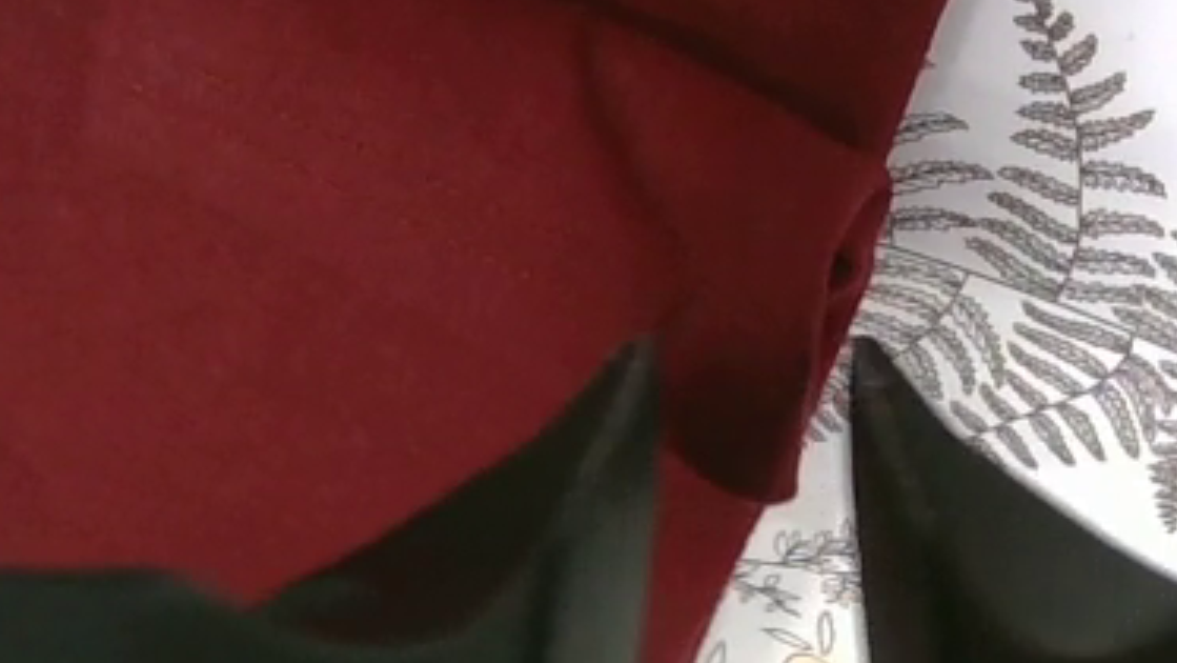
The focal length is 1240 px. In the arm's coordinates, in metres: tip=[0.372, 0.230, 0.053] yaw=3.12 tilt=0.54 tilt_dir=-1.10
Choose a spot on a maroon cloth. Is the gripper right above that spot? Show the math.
Maroon cloth: pixel (225, 140)
Spot straight below the gripper: (752, 358)
Gap right in the image ≈ -0.071 m
Gap up in the image ≈ 0.020 m
Image right, in the arm's axes = (cos(yaw), sin(yaw)) = (cos(3.12), sin(3.12)) = (-1.000, 0.022)
Image up, in the arm's axes = (-sin(yaw), cos(yaw)) = (-0.022, -1.000)
Move = gap right × image right + gap up × image up = -0.071 × (-1.000, 0.022) + 0.020 × (-0.022, -1.000) = (0.071, -0.022) m
Target = tip + move = (0.372, 0.230) + (0.071, -0.022) = (0.443, 0.208) m
Distance to move = √(0.071² + (-0.022)²) = 0.074 m
Lined up (within 0.02 m)? 0.074 ≥ 0.02, so no
